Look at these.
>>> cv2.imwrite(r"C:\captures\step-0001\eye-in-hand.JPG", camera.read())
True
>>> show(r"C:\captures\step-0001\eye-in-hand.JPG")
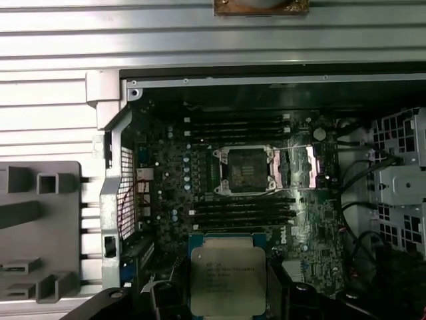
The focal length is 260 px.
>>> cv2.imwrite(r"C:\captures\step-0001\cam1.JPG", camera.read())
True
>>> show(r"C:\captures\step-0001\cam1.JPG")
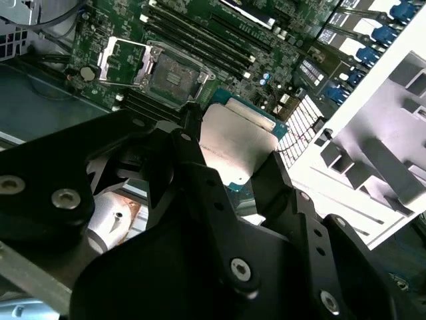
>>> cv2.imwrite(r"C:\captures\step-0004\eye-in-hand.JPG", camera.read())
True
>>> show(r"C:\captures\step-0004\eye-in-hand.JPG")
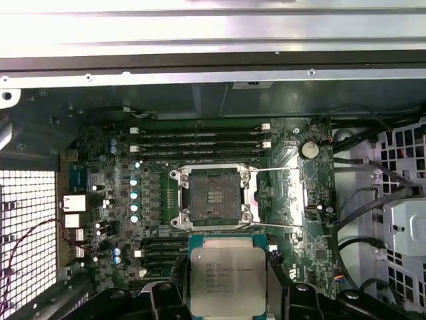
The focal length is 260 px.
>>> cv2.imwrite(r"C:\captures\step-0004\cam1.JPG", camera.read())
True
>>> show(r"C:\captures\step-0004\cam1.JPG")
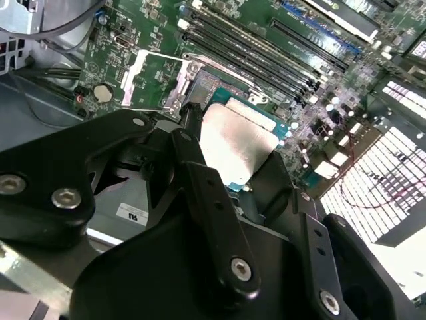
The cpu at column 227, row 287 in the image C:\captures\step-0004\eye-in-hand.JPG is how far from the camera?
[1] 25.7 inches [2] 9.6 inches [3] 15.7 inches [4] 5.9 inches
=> 4
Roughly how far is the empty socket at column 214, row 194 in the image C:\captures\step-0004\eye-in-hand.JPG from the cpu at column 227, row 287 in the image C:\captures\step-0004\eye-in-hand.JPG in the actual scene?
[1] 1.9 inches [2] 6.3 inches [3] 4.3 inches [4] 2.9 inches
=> 2
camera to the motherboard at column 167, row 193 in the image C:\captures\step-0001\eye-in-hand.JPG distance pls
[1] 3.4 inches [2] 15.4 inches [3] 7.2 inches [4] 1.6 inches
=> 2
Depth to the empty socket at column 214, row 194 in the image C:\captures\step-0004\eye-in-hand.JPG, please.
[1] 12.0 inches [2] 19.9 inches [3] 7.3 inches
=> 1
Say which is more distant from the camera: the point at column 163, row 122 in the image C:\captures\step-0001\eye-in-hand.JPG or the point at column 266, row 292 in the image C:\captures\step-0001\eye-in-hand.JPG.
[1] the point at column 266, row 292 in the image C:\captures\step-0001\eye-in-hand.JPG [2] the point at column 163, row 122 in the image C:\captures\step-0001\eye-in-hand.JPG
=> 2
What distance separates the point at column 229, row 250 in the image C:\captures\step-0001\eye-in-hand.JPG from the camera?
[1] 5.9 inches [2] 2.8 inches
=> 1
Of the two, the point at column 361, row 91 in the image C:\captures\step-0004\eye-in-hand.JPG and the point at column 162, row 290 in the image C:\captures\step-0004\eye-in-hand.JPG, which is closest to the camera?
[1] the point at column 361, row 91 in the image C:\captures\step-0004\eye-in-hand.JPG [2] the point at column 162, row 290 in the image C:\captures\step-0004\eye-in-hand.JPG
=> 2
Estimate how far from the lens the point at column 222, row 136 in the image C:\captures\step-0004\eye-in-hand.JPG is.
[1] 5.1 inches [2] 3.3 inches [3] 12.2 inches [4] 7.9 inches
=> 3
